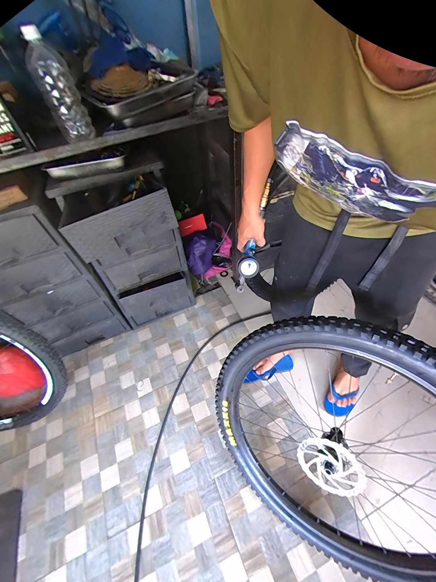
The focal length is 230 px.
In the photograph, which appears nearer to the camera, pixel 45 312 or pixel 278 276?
pixel 278 276

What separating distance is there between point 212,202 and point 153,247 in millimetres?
569

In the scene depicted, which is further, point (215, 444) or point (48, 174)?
point (215, 444)

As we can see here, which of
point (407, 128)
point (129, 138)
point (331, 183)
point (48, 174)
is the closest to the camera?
point (407, 128)

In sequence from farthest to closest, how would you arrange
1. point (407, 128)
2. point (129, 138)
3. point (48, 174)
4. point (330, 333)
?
1. point (48, 174)
2. point (129, 138)
3. point (330, 333)
4. point (407, 128)

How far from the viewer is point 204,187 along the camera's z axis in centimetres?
129.8

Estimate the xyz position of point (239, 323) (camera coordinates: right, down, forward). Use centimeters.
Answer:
(11.4, 16.8, 122.3)

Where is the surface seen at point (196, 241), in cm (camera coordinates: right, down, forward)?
(-10.6, -24.6, 115.4)

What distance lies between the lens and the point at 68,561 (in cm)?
76.4

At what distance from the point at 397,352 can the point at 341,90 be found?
0.47 m

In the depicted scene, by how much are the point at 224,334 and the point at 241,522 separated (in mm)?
689

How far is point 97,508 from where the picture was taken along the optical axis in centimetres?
83.6

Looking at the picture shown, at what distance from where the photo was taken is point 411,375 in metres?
0.48

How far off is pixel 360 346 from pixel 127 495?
3.119ft

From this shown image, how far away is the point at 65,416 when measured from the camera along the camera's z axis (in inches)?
40.02

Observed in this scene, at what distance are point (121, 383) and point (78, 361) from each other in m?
0.27

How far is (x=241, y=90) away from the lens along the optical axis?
32.0 centimetres

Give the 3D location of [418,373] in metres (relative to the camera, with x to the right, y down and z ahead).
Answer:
(0.398, 0.164, 0.465)

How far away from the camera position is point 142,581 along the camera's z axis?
2.368ft

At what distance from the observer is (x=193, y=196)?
1.28 metres

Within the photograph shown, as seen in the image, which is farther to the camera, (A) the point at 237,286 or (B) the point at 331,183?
(A) the point at 237,286

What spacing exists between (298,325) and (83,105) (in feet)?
2.55

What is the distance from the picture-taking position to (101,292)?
990mm
